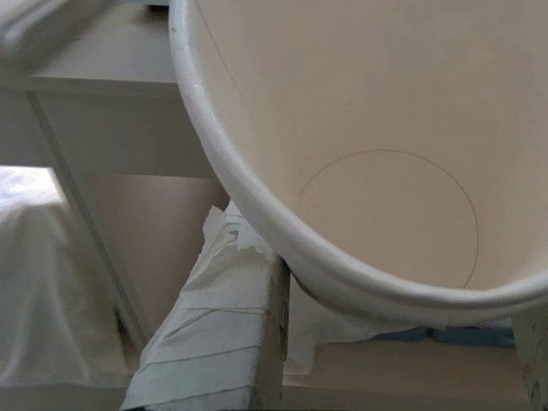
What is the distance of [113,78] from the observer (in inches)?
16.28

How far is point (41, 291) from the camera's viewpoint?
768 mm

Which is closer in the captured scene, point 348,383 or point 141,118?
point 141,118

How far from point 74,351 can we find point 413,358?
50.6 centimetres

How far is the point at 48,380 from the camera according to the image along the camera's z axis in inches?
31.50

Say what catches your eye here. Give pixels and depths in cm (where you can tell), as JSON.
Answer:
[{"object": "table", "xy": [93, 90], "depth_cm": 42.3}, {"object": "cup", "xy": [433, 120]}]

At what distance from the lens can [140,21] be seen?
49.2cm

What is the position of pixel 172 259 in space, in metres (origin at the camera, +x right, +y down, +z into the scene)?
(-0.141, 0.077, 0.739)

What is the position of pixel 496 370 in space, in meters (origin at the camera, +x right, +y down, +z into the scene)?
(0.339, 0.253, 0.706)

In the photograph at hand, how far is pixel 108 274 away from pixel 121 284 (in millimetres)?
21

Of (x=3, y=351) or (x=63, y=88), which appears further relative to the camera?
(x=3, y=351)

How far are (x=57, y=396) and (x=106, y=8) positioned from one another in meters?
0.63

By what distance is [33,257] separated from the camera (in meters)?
0.76

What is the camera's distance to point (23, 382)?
80.4 centimetres

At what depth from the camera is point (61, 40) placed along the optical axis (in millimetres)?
465

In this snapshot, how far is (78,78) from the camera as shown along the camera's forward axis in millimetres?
418

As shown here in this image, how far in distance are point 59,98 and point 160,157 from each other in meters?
0.09
